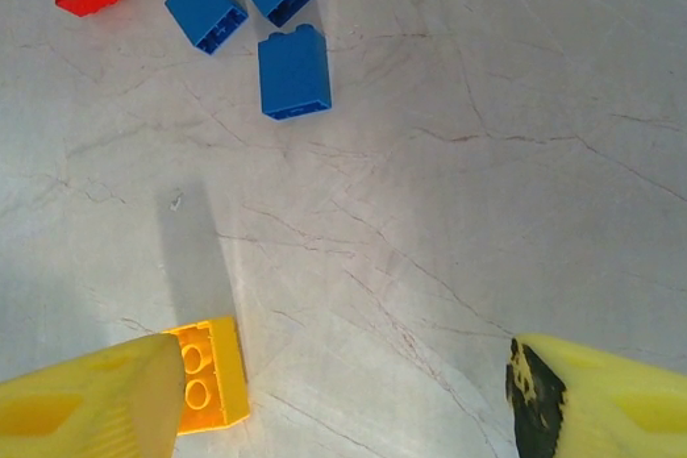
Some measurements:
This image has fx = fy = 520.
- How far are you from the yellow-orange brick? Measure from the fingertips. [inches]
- 6.7 inches.
